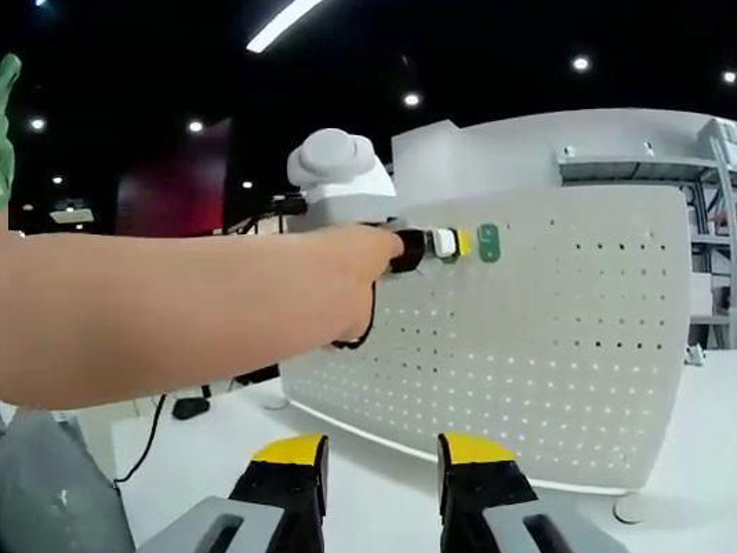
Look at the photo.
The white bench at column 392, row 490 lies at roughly 31.3 cm from the camera.
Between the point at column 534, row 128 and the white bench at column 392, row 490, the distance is 299.9 cm.
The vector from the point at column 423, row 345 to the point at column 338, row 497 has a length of 24.1 cm.
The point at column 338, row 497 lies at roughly 30.3 cm from the camera.
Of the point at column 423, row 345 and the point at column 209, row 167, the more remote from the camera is the point at column 209, row 167.
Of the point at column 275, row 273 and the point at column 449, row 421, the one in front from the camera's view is the point at column 275, row 273.
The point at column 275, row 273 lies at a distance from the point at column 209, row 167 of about 79.3 cm.
